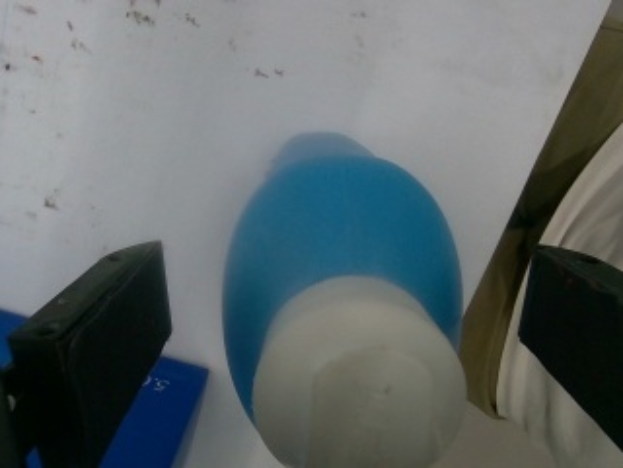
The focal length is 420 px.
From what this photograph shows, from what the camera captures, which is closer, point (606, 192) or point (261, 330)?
point (261, 330)

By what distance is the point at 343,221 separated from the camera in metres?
0.079

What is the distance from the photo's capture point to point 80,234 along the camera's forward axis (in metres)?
0.246

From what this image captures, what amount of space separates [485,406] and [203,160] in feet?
1.119

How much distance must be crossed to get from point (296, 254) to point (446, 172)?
0.614ft

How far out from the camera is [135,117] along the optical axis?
231 millimetres

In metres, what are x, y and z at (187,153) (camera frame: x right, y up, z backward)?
(-0.070, 0.046, -0.236)

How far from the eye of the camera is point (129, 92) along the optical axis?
227 millimetres

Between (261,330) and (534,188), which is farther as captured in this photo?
(534,188)

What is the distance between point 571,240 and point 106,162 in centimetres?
33.9

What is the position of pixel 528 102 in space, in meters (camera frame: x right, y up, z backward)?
(0.119, 0.072, -0.234)

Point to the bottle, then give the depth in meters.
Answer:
(341, 264), 0.074 meters

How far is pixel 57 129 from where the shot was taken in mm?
231

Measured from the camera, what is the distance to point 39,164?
23.5 cm

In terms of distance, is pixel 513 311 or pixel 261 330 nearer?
pixel 261 330

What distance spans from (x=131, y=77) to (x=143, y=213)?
0.248ft

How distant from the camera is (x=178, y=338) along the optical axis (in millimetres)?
264

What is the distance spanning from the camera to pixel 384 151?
23.9cm
